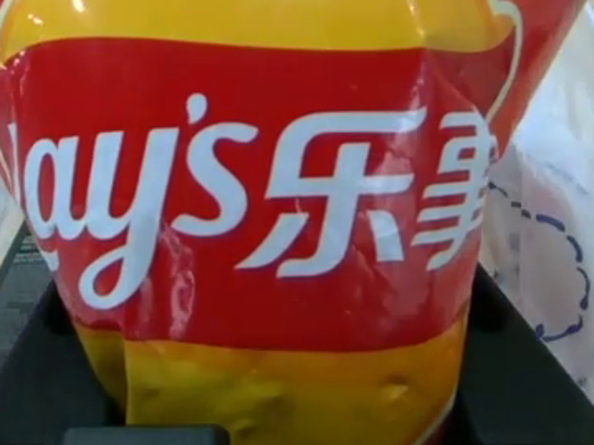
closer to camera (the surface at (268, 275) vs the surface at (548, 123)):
The surface at (268, 275)
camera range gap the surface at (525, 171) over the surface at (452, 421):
0.095 m
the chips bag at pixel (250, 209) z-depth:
0.058 m
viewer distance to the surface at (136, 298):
0.063 m
